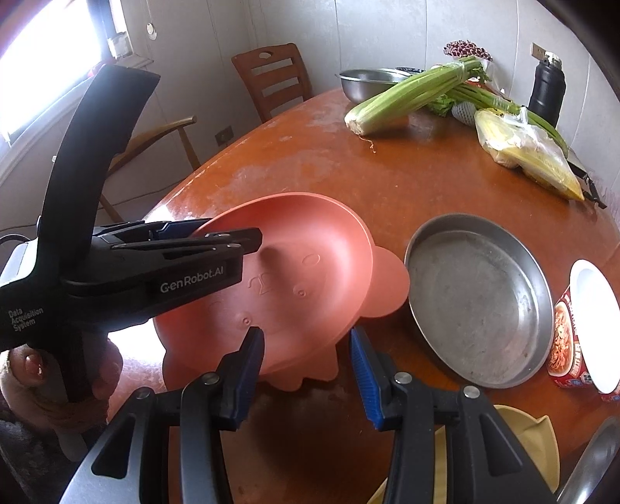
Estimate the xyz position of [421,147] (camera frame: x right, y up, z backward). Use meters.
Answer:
(0.156, 0.169, -0.268)

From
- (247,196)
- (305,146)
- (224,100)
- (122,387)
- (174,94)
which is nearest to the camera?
(122,387)

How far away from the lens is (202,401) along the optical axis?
6.1 cm

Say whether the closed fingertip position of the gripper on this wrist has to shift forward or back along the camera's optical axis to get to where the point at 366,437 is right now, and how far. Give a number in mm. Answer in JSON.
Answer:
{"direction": "back", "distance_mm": 21}

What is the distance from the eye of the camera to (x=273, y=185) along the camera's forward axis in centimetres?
24.3

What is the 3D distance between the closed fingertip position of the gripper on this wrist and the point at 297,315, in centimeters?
2.0

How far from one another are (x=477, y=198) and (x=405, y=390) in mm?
241

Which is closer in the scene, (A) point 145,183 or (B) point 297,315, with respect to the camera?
(B) point 297,315

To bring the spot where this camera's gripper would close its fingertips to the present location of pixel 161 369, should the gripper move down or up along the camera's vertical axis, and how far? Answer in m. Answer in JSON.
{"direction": "down", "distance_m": 0.036}

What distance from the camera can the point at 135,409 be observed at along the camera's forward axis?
51 mm

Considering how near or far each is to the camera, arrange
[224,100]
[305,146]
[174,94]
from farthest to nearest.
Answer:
[224,100]
[174,94]
[305,146]

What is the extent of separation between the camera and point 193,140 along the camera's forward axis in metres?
0.87

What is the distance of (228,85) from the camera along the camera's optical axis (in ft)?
2.80

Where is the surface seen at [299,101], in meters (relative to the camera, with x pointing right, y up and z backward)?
(-0.043, 0.902, -1.033)

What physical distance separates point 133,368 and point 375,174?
297 millimetres

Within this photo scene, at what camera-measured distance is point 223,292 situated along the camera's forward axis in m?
0.16

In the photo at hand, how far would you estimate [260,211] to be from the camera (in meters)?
0.18

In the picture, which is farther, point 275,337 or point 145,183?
point 145,183

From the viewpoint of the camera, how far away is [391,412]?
62 millimetres

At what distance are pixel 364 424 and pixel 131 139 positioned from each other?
0.99m

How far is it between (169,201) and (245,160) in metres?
0.11

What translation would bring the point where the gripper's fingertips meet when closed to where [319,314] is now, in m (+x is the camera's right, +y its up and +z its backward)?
(0.006, 0.010, -0.014)

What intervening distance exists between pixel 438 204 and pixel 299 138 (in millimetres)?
213

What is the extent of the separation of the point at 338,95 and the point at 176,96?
72.9 cm

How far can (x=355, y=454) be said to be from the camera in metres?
0.10

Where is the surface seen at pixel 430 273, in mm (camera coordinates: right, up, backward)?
(91, -2, -160)

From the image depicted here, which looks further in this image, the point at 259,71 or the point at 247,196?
the point at 259,71
